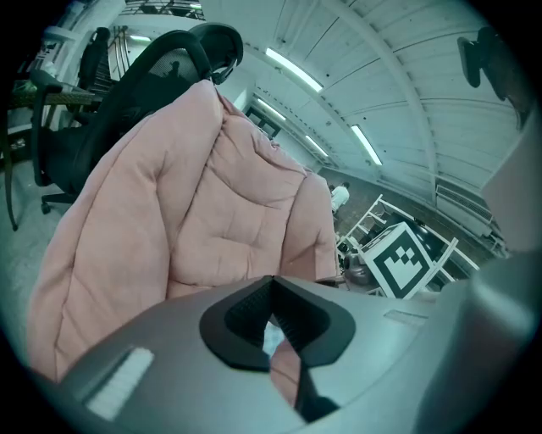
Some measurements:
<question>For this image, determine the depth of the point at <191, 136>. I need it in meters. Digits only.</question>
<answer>0.22</answer>
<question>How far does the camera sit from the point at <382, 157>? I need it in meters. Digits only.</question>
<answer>2.67</answer>
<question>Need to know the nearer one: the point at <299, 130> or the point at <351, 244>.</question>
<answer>point at <351, 244></answer>
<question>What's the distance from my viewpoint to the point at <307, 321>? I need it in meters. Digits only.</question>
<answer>0.07</answer>
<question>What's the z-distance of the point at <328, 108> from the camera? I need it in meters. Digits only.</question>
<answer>2.48</answer>
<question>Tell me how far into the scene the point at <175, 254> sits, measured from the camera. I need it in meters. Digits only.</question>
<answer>0.25</answer>
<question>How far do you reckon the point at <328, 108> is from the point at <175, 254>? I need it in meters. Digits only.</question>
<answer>3.91</answer>
